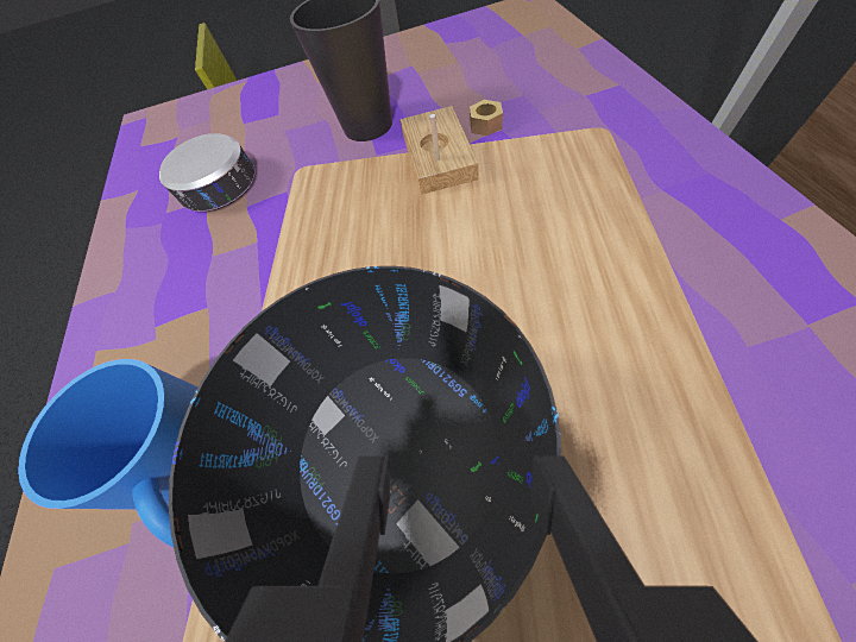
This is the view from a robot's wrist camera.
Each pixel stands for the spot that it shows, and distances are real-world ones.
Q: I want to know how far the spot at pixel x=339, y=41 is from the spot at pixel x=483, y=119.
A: about 146 mm
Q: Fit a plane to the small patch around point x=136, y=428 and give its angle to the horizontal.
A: about 90°
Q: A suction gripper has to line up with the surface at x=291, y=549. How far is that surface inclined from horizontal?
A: about 68°
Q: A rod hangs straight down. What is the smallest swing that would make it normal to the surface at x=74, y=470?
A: about 90°
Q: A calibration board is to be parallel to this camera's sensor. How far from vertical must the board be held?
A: about 60°
